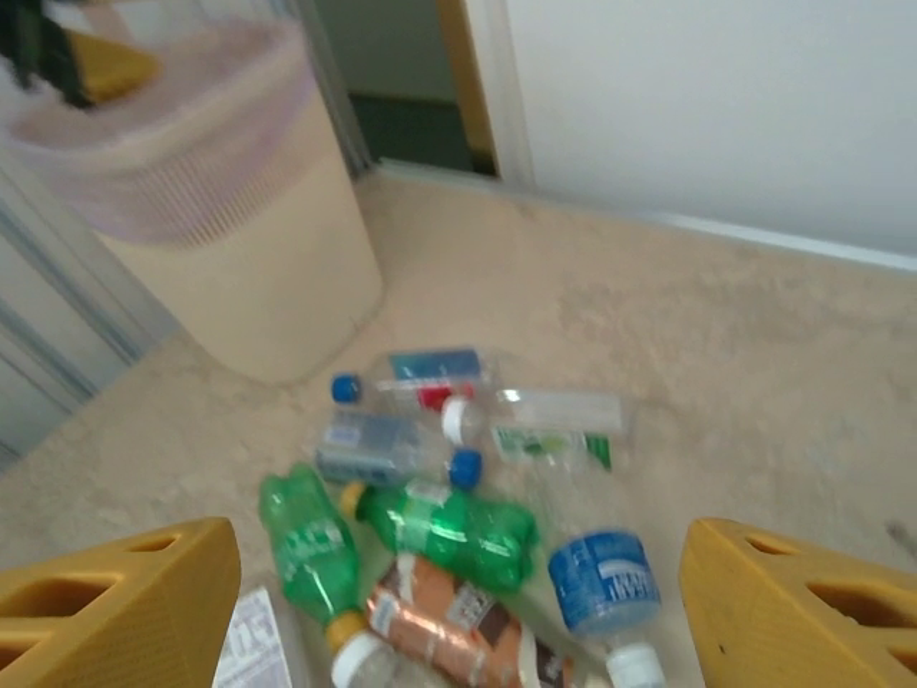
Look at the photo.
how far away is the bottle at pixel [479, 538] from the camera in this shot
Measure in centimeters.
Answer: 39.7 centimeters
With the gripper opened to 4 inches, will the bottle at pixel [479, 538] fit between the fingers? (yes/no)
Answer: yes
